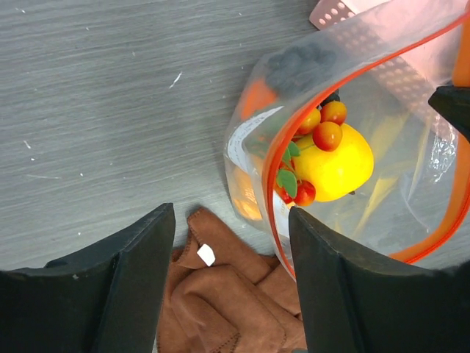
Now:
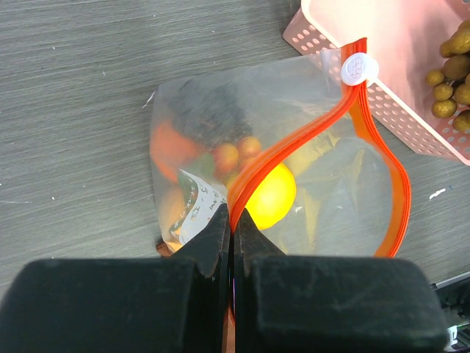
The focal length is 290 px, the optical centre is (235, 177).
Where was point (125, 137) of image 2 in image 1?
[152, 117]
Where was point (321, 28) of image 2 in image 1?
[350, 4]
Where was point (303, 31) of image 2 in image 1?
[331, 10]
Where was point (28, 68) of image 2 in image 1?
[63, 47]
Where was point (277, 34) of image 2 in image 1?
[303, 17]
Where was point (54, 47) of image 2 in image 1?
[88, 27]
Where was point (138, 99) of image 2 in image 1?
[165, 79]
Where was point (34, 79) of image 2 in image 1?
[68, 58]
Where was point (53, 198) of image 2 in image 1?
[81, 174]
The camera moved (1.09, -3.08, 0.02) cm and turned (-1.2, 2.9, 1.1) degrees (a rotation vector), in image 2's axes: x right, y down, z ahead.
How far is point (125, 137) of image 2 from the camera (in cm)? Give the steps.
Match in image 1: (152, 117)
Lens distortion: small
Without the rotation = (152, 117) rotated by (1.2, -2.9, -1.1) degrees = (134, 111)
Parallax in y = 111 − 137 = -26 px
Pixels from centre = 111 − 177 = -66 px
Depth = (focal length × move down − pixels from centre × move ahead) / parallax = (290 × (-3.08) − (-66) × 0.02) / (-26) = (-893.2 − (-1.32)) / (-26) = -891.88 / (-26) = 34.3 cm
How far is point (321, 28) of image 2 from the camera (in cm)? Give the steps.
Match in image 1: (350, 4)
Lens distortion: small
Without the rotation = (350, 4) rotated by (1.2, -2.9, -1.1) degrees = (331, -3)
Parallax in y = -3 − 28 = -31 px
Pixels from centre = -3 − 177 = -180 px
Depth = (focal length × move down − pixels from centre × move ahead) / parallax = (290 × (-3.08) − (-180) × 0.02) / (-31) = (-893.2 − (-3.6)) / (-31) = -889.6 / (-31) = 28.7 cm
